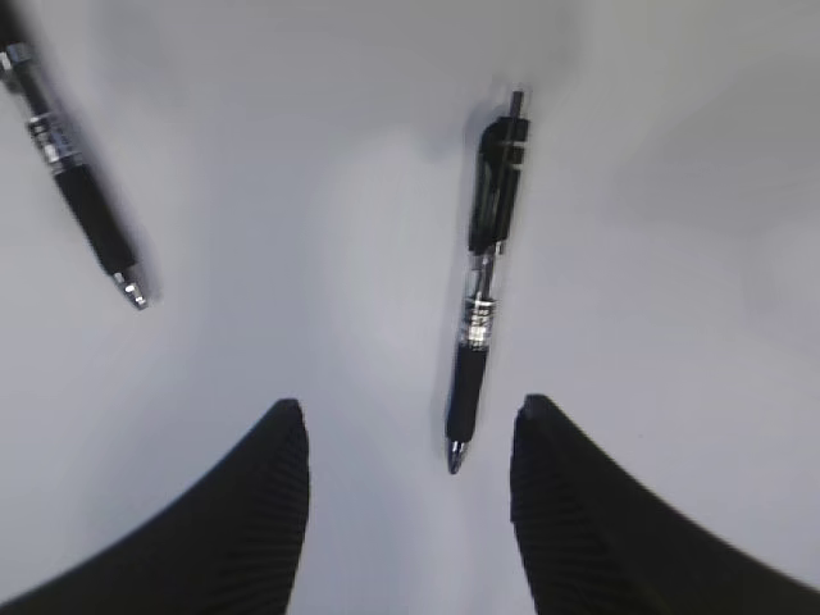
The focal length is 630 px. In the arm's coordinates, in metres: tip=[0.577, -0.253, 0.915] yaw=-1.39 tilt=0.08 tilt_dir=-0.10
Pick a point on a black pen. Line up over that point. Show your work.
Black pen: at (46, 122)
Where the gripper would land: (392, 241)
Error right in the image ~ -0.115 m
Error up in the image ~ 0.043 m
Image right, in the arm's axes = (cos(yaw), sin(yaw)) = (cos(-1.39), sin(-1.39)) = (0.180, -0.984)
Image up, in the arm's axes = (-sin(yaw), cos(yaw)) = (0.984, 0.180)
Move = error right * image right + error up * image up = -0.115 * (0.180, -0.984) + 0.043 * (0.984, 0.180) = (0.022, 0.121) m
New position = tip + move = (0.577, -0.253) + (0.022, 0.121) = (0.599, -0.132) m
Distance to move = sqrt(0.022**2 + 0.121**2) = 0.123 m
Lined up to begin with (within 0.02 m)? 0.123 >= 0.02, so no
